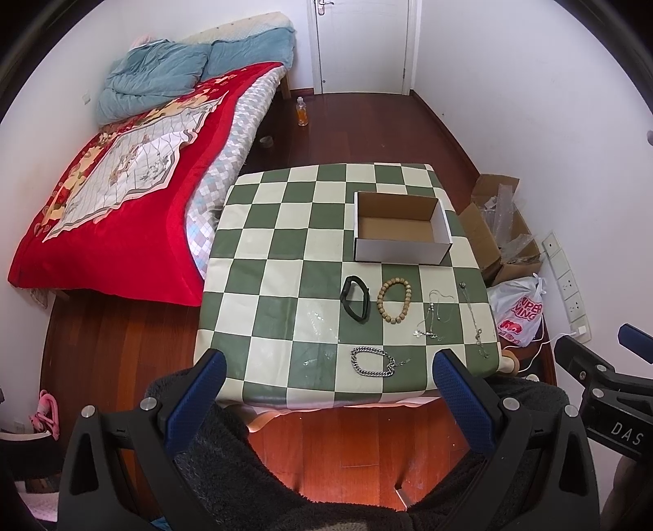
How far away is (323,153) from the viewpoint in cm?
139.2

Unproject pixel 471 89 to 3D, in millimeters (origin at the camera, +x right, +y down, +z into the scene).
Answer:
(851, -1113, 989)

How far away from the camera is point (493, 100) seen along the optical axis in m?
0.831

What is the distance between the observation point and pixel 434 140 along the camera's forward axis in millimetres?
1469

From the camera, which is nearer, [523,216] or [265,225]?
[265,225]

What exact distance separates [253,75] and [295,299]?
1.480 m

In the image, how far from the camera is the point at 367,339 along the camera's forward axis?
0.405 m

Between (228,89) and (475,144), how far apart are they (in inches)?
56.58

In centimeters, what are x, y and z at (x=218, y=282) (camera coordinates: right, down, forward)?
(-22.1, 1.0, 47.1)

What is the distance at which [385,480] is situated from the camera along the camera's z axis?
1.949 feet

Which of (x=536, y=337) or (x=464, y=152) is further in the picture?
(x=464, y=152)

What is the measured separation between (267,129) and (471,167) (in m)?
1.433

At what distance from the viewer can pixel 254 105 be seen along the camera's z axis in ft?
3.011

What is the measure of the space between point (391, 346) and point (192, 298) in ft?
1.941

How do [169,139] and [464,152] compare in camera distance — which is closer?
[169,139]

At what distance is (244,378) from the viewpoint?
378mm

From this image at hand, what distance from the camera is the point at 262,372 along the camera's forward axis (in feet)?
1.257

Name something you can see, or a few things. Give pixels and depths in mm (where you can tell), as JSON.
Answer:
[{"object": "long chain", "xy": [474, 319]}, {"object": "chunky silver chain bracelet", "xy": [374, 362]}, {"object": "open white cardboard box", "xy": [402, 229], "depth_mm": 513}, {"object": "bottle", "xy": [302, 112], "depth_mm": 1506}, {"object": "wooden bead bracelet", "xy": [394, 299]}, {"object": "thin silver necklace", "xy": [436, 315]}]
